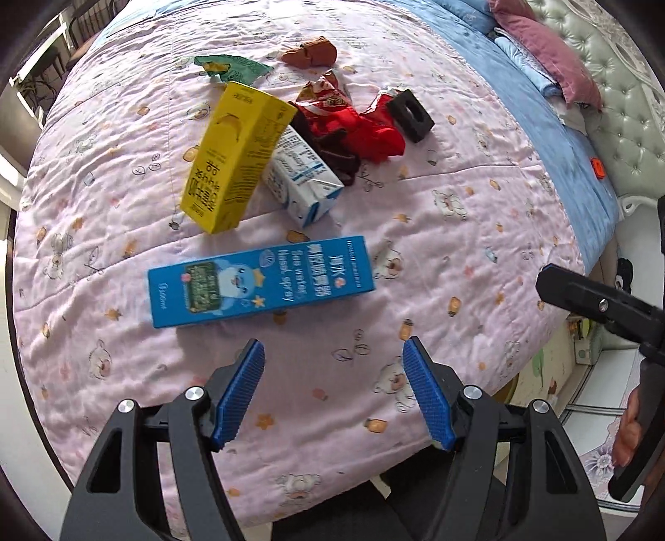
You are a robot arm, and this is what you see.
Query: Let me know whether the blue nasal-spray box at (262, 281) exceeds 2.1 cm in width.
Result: Yes.
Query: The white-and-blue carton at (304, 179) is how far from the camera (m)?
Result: 0.196 m.
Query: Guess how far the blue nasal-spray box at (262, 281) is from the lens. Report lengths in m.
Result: 0.179 m.
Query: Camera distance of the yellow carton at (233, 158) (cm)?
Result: 16.1 cm.
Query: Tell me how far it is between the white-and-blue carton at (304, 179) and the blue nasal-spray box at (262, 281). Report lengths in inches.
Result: 3.5 in.
